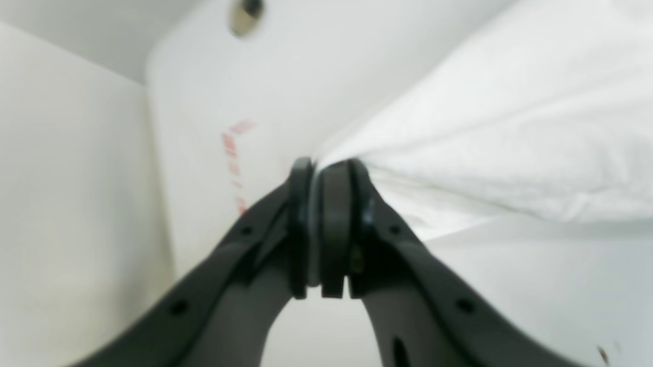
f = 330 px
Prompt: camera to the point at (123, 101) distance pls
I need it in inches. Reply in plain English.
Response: From the viewpoint of this photo, the point at (123, 101) is 26.3 inches away.

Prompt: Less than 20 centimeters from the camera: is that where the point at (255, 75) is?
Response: No

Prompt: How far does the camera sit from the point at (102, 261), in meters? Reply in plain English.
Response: The point at (102, 261) lies at roughly 0.551 meters from the camera.

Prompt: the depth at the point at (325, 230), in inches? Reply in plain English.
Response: Measured from the camera, the point at (325, 230) is 3.6 inches away.

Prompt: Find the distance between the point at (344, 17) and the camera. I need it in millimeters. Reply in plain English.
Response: In this image, the depth of the point at (344, 17) is roughly 385 millimeters.

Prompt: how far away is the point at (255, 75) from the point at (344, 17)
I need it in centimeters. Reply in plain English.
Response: A straight line from the point at (344, 17) to the point at (255, 75) would be 14.1 centimeters long.

